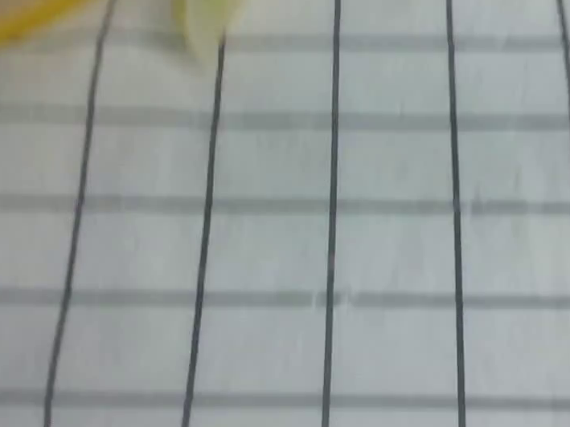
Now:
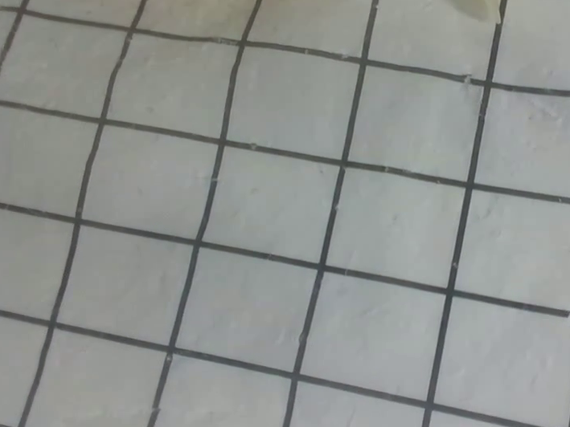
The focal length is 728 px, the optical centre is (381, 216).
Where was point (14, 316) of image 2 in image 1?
out of view
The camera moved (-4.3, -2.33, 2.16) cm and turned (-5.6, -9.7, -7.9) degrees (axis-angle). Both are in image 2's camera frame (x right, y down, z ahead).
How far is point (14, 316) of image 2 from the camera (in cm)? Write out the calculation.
Match in image 1: out of view, so can't triangulate
Depth ≈ 28.3 cm
